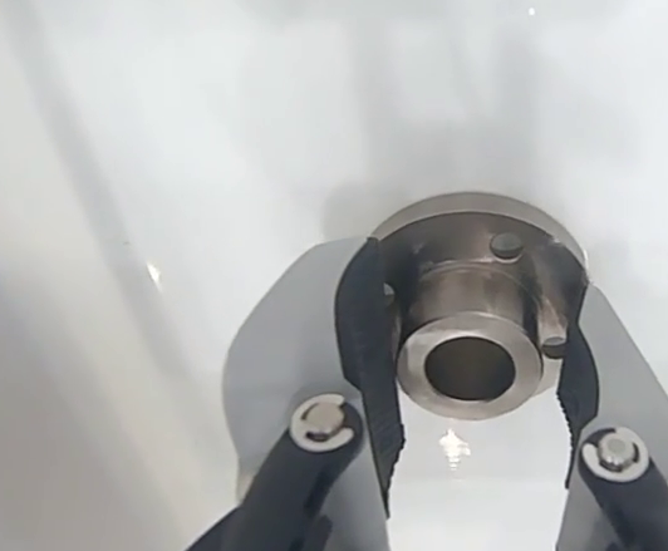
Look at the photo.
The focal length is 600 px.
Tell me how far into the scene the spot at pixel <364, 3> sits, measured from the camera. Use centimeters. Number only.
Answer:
10.5
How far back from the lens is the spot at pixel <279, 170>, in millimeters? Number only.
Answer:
127
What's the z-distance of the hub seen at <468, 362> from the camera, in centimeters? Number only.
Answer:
12.0
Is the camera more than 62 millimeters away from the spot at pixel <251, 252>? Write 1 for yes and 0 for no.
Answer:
1
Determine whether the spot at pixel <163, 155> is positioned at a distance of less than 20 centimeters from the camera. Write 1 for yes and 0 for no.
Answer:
1
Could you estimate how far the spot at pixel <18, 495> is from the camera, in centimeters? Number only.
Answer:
16.1
